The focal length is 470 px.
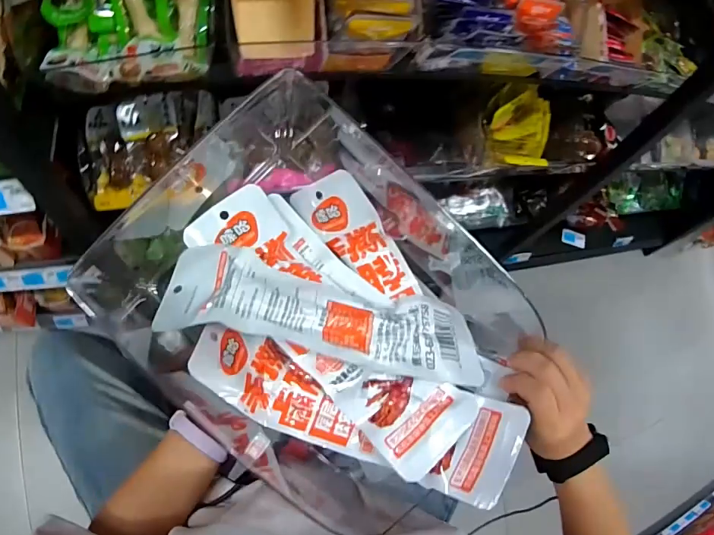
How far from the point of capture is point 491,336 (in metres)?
0.419

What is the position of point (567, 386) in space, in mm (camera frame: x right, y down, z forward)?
(162, 92, 323)

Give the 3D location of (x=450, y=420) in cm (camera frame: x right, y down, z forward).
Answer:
(7.1, 11.4, 32.9)

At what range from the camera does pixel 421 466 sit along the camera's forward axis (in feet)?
1.033

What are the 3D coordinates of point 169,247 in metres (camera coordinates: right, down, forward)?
(-0.154, -0.016, 0.363)

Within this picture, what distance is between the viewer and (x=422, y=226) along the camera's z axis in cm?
38.2

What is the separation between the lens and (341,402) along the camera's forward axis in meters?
0.339

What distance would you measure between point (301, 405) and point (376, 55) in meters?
0.342

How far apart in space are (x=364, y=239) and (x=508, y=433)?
18.7 cm

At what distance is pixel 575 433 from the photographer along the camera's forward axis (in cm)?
33.7

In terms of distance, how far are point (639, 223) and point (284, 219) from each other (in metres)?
1.155

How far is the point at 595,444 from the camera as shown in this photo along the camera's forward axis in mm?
361

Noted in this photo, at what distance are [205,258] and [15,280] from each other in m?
0.512

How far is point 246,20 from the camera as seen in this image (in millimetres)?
460

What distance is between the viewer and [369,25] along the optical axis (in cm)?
37.1

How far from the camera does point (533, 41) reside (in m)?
0.444
